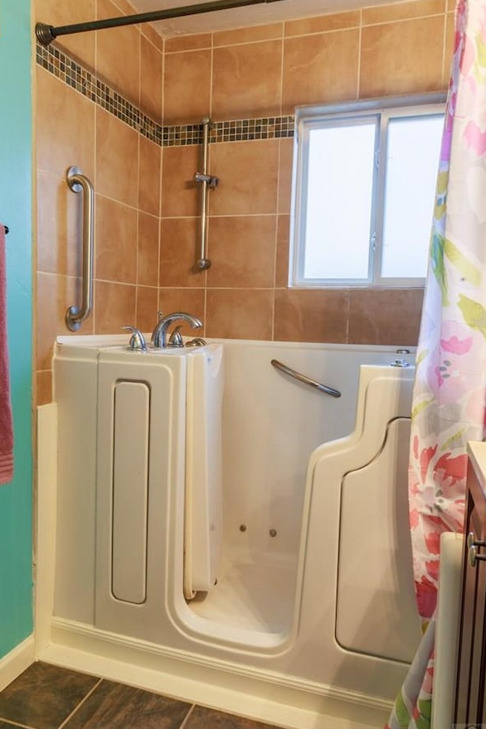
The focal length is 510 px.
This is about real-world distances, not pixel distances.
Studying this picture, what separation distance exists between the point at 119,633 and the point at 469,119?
5.82 feet

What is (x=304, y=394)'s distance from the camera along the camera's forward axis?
7.13ft

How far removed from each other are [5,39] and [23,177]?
38cm

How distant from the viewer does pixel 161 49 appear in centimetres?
227

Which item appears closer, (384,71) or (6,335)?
(6,335)

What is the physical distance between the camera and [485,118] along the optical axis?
1.17 m

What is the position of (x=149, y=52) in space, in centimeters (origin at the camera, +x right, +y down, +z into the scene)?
(-40, -135, 218)

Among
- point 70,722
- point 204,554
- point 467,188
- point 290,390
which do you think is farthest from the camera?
point 290,390

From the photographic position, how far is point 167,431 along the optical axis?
1.58 m

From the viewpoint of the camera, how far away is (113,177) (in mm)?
1985

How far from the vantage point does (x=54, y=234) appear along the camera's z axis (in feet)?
5.52

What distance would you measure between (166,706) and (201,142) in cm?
213

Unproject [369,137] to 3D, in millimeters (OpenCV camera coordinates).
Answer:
(543, -979, 2187)

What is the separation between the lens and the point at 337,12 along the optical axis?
2.03m

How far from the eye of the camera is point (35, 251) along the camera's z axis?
5.27 feet

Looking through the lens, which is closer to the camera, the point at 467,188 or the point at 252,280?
the point at 467,188

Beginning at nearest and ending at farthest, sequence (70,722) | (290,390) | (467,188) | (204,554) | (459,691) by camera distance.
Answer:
(459,691)
(467,188)
(70,722)
(204,554)
(290,390)

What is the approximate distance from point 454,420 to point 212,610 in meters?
1.11

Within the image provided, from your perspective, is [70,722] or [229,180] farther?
[229,180]

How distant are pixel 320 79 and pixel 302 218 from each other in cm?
55

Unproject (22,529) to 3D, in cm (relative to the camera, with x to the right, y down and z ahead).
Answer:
(-70, 53, 162)

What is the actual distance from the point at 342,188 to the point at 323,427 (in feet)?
3.42

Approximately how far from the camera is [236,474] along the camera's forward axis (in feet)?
7.45
